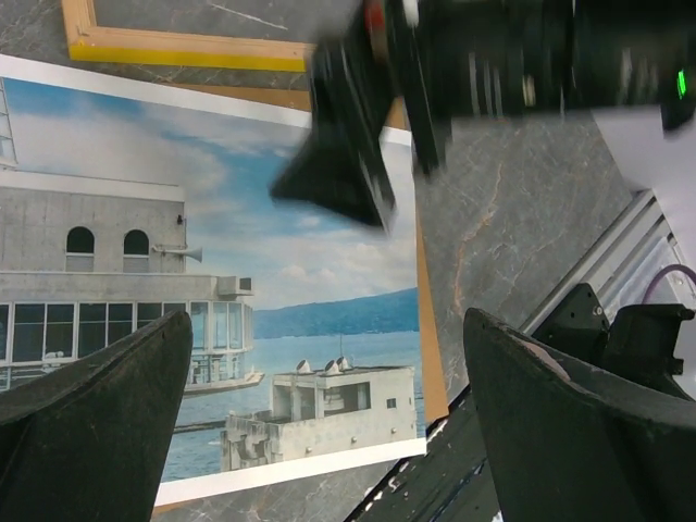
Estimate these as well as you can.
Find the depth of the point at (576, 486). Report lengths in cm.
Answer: Around 8.2 cm.
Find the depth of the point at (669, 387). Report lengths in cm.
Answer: Around 37.4 cm.
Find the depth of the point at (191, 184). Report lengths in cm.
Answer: Around 34.6 cm.
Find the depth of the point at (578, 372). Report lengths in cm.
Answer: Around 9.5 cm.
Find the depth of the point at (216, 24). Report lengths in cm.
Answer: Around 37.2 cm.
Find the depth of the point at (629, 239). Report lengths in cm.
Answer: Around 62.1 cm.
